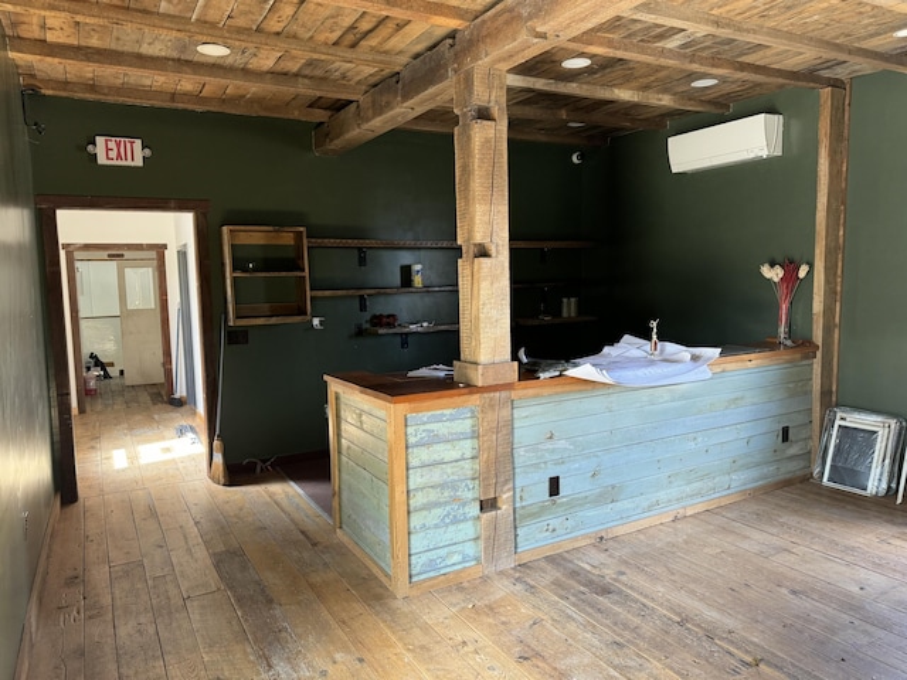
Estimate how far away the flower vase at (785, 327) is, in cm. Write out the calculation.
Edge pixels: (783, 302), (785, 346)
Actual size ≈ 29.9 cm
Apparent size = √((785 - 783)² + (346 - 302)²) = 44 px
Focal length ≈ 650 px
Distance = focal length · actual size / apparent size = 650 · 29.9 / 44 = 441.7 cm
